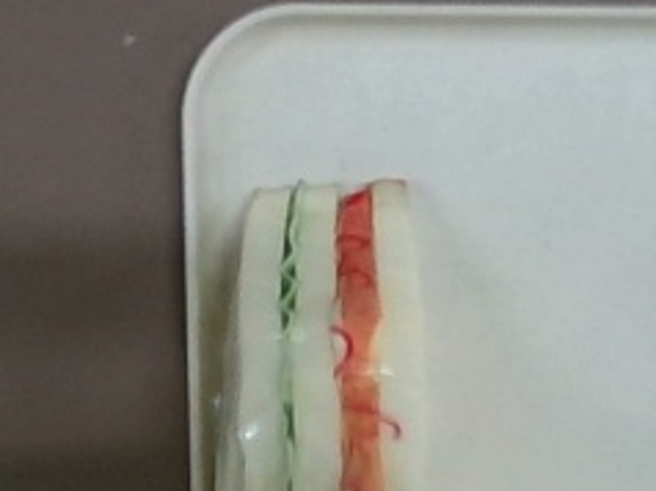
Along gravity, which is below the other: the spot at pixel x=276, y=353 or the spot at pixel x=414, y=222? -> the spot at pixel x=414, y=222
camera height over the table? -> 32.4 centimeters
